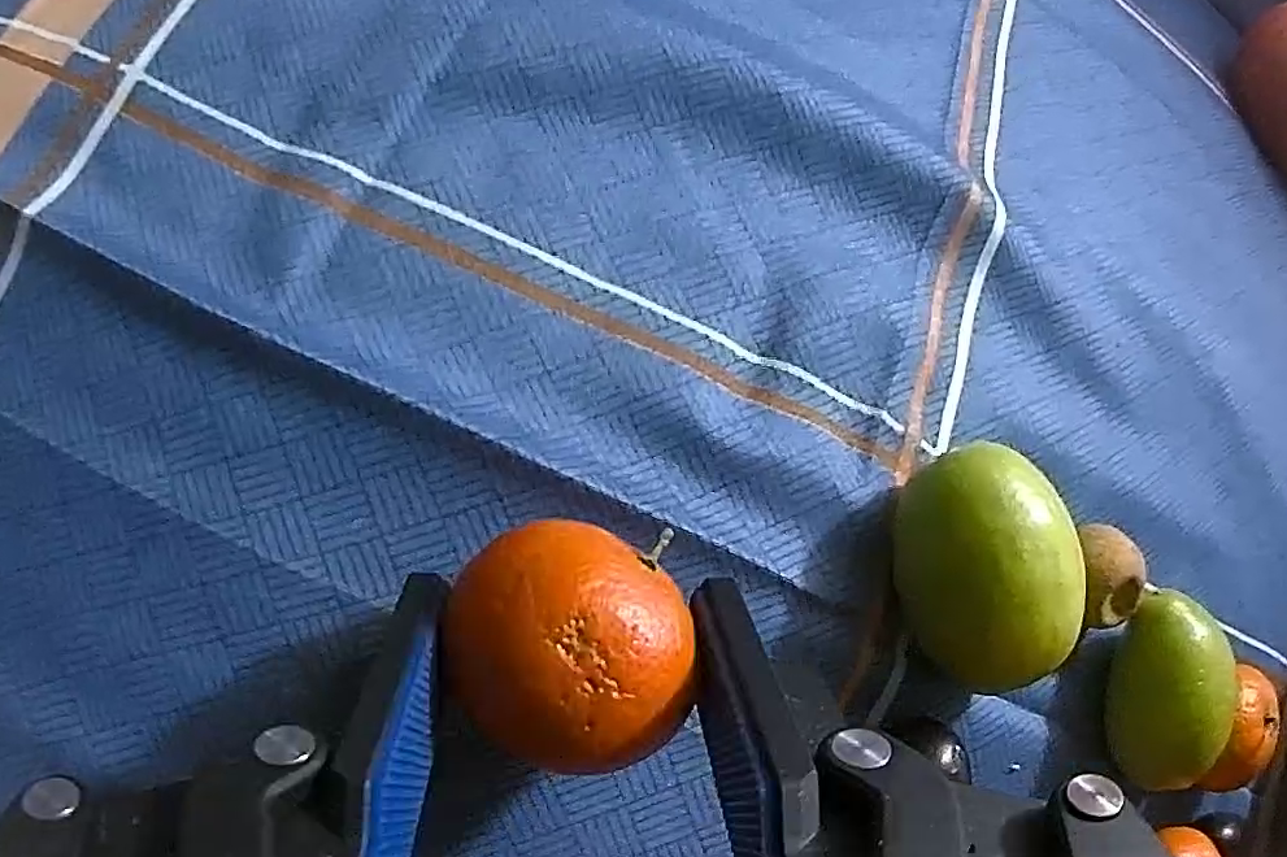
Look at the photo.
The tangerine near (x=565, y=635) is approximately 3.3 cm in width.
The distance between the lens and the blue bedspread near (x=96, y=225) is 13.7 cm.
Between the small brown fruit near (x=1114, y=564) and the tangerine near (x=565, y=635), the one that lies farther from the camera is the small brown fruit.
The segment joining the tangerine near (x=565, y=635) and the blue bedspread near (x=96, y=225) has a length of 12.0 cm.
